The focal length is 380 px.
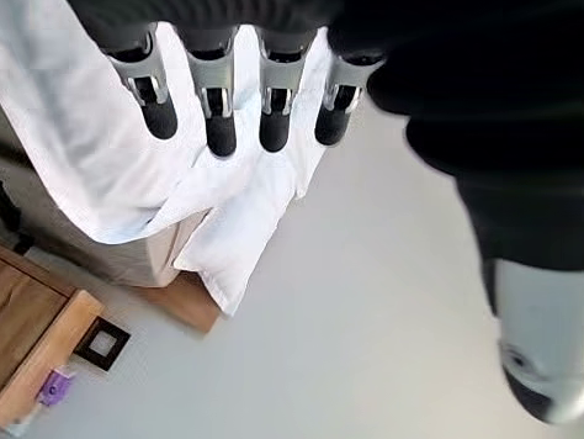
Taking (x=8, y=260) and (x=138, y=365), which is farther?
(x=138, y=365)

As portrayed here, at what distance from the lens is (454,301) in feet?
4.684

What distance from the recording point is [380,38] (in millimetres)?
67

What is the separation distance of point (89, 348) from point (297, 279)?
0.682 metres

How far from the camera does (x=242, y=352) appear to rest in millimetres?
1212

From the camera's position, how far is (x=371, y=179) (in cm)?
152.5

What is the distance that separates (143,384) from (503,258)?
1243mm

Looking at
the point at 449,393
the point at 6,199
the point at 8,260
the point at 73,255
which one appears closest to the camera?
the point at 8,260

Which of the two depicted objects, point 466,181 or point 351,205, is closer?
point 466,181

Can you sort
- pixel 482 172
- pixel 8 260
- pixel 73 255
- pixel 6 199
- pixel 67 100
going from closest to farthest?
pixel 482 172 → pixel 67 100 → pixel 8 260 → pixel 6 199 → pixel 73 255

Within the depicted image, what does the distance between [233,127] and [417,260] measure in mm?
1381

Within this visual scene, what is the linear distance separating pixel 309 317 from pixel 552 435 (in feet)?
3.030

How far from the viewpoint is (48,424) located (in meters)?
1.042

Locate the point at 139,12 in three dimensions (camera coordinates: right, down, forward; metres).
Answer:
(-0.031, -0.042, 0.078)

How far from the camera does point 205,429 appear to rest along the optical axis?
1.117 m

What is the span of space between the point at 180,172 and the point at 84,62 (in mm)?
241

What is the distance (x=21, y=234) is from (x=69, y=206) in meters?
0.942

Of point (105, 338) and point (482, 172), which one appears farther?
point (105, 338)

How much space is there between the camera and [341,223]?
1436mm

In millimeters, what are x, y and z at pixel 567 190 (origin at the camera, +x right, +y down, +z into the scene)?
(48, -5, 69)

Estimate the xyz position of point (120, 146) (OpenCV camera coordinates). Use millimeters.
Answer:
(-183, -78, 405)

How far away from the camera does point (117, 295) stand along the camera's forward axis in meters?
1.192

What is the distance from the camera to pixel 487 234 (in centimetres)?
8.9
